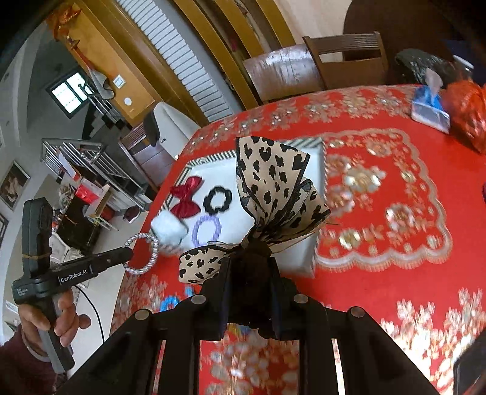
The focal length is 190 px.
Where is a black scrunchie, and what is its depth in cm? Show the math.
Location: (208, 199)
Endpoints: (211, 215), (223, 187)
Apparent size = sqrt((223 - 211)^2 + (215 - 187)^2) = 30 px
Physical size: about 6.1 cm
Depth = focal length * physical size / apparent size = 190 * 6.1 / 30 = 38.6 cm
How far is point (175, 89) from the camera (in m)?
0.897
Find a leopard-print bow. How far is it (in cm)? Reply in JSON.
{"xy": [287, 209], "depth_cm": 10.7}
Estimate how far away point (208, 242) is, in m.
0.309
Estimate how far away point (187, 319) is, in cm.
6.3
